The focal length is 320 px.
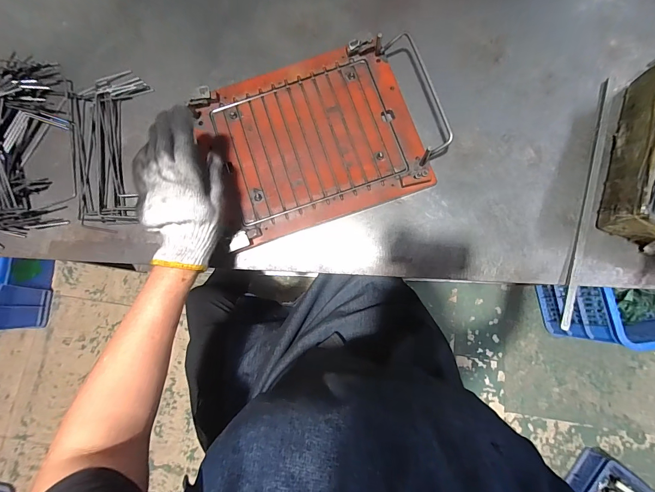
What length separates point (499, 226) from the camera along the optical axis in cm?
43.5

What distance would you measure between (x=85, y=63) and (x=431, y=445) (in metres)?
0.68

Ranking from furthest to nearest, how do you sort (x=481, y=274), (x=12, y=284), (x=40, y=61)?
(x=12, y=284), (x=40, y=61), (x=481, y=274)

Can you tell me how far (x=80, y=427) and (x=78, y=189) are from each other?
351 millimetres

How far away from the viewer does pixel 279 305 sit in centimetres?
75.8

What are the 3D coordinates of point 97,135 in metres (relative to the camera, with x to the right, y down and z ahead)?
(-0.349, -0.167, 0.482)

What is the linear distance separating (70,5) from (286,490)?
0.75m

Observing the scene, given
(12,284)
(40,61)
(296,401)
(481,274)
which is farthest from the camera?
(12,284)

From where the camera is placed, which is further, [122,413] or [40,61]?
[40,61]

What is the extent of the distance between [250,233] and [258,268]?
0.06m

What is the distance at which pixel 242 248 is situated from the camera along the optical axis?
43.3 cm

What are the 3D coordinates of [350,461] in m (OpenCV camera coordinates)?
(0.015, 0.145, 0.215)

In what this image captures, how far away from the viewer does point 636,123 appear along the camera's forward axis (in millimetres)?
407

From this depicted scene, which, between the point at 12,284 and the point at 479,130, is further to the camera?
the point at 12,284

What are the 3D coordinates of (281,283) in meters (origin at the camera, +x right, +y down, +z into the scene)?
(-0.166, 0.135, 1.144)

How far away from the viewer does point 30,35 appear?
0.51m

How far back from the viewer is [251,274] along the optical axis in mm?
1115

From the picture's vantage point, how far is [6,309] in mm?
1049

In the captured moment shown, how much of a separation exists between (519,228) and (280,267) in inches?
13.14

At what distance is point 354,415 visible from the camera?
0.25 metres

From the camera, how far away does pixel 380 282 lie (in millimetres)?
578

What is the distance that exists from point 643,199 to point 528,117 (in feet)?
0.59

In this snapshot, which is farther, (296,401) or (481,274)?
(481,274)
